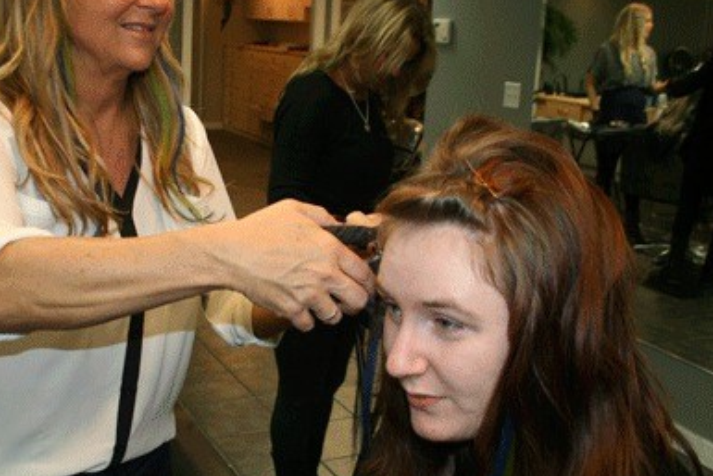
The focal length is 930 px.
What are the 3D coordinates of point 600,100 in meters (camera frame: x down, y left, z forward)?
(-0.54, -0.97, 3.79)

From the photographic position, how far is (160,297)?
91cm

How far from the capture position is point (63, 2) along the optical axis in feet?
3.62

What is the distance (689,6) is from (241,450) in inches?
89.1

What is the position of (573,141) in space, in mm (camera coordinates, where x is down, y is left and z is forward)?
(-378, -851, 3750)

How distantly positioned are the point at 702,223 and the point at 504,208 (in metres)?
2.69

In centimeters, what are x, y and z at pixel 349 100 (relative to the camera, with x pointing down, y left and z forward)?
(-34, 2, 235)

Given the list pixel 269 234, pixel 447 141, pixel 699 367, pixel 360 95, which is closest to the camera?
pixel 269 234

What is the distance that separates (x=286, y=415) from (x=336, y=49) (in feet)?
3.17

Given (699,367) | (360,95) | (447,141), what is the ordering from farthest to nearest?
(699,367)
(360,95)
(447,141)

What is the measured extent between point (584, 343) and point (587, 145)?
2.92 m

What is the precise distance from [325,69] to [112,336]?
135cm

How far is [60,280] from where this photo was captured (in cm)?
88

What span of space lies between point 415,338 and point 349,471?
234 cm

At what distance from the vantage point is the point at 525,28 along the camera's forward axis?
160 inches

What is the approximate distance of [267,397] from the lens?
385 centimetres

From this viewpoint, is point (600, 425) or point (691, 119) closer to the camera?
point (600, 425)

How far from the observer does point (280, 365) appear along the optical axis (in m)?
2.44

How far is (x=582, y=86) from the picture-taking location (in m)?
3.90

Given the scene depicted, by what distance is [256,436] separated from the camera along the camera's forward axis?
347 cm

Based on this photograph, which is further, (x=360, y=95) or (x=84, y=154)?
(x=360, y=95)

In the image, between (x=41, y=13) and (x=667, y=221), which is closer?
(x=41, y=13)

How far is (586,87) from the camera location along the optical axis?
388 cm
